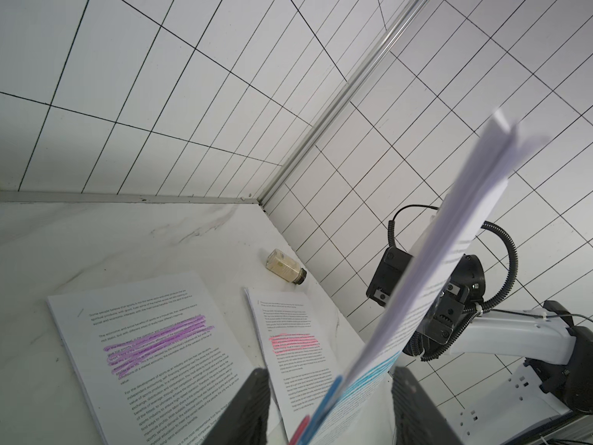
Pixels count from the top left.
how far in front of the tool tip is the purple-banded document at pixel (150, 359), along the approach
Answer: 18.1 cm
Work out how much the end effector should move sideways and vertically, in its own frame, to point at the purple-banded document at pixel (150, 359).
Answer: 24.1 cm to the left; 21.9 cm down
